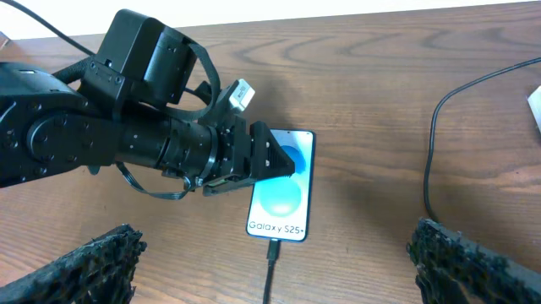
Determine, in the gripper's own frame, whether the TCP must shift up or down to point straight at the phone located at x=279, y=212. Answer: down
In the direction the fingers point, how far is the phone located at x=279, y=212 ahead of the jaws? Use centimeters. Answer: 21.3 centimeters
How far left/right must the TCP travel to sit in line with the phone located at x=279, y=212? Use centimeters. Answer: right by 1.3 centimeters
